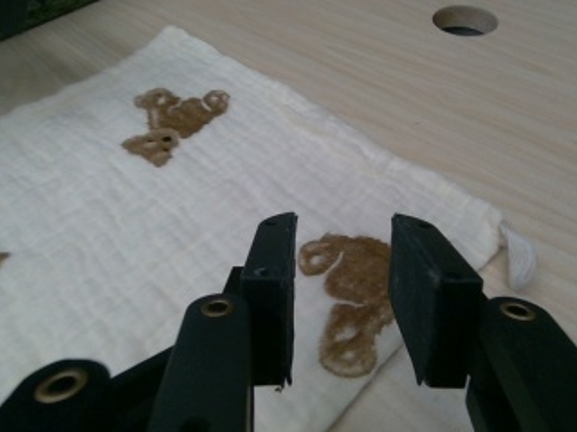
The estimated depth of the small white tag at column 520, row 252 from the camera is 6.9 inches.
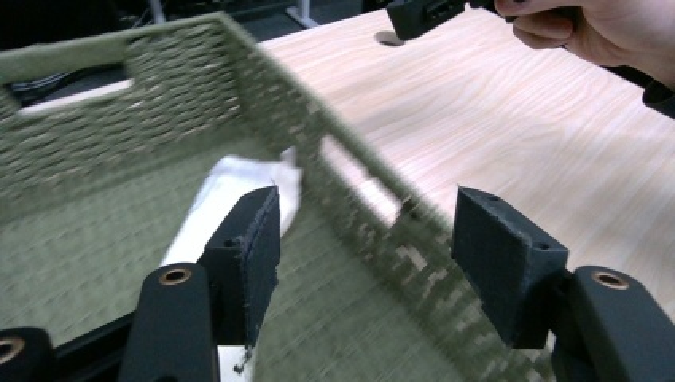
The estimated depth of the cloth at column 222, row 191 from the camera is 12.0 inches.
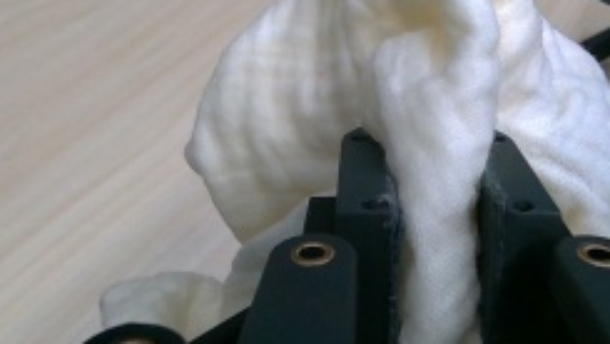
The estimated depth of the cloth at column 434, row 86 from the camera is 3.4 inches.
